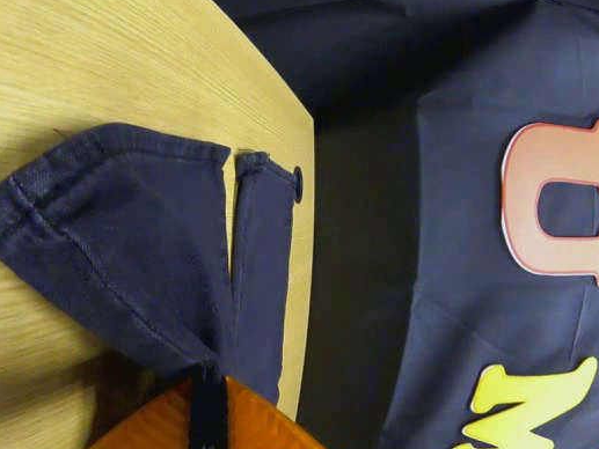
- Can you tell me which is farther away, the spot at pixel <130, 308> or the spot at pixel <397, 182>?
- the spot at pixel <397, 182>
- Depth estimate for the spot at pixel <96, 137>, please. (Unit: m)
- 0.123 m
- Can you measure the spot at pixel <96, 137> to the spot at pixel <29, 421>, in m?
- 0.136 m
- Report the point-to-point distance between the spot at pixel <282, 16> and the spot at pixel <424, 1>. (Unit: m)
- 0.274 m
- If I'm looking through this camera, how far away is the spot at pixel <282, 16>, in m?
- 0.579 m
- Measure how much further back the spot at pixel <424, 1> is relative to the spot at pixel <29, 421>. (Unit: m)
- 0.448 m
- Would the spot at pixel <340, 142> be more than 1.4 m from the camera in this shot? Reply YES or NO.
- NO
